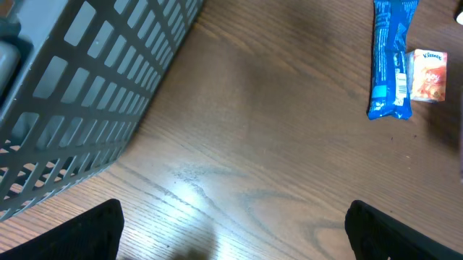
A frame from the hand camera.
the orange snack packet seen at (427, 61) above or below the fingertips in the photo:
above
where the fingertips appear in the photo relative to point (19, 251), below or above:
above
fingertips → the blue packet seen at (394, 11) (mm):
422
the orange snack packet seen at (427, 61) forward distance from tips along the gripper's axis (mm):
292
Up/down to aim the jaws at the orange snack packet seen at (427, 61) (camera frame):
up
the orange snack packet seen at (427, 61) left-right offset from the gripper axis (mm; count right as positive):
294
